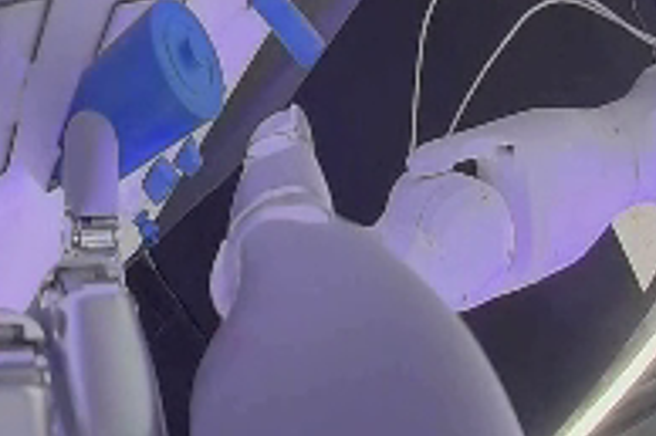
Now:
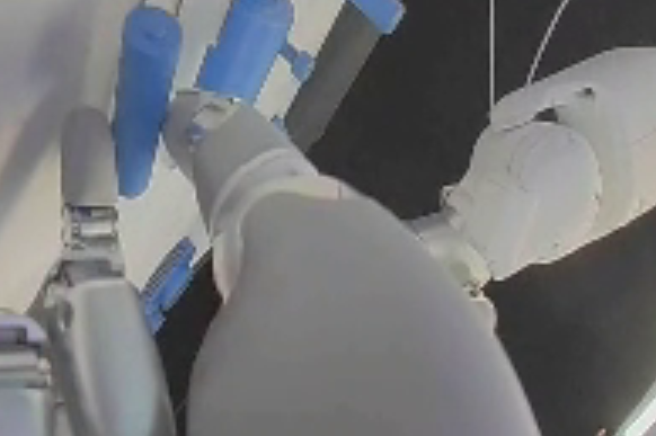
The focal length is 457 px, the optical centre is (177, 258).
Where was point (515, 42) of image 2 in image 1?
[440, 91]
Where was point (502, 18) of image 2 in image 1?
[430, 67]
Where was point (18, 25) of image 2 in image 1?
out of view
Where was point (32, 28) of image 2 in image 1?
out of view
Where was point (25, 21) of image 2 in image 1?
out of view
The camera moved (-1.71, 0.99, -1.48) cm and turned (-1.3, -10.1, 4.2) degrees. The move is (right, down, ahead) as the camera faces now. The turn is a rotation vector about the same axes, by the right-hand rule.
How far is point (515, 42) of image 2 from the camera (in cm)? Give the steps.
Same point in image 1: (440, 91)
Lens distortion: too large to triangulate
Estimated depth: about 54.3 cm
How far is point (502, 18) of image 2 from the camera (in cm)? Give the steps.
Same point in image 1: (430, 67)
Lens distortion: too large to triangulate
Estimated depth: about 54.1 cm
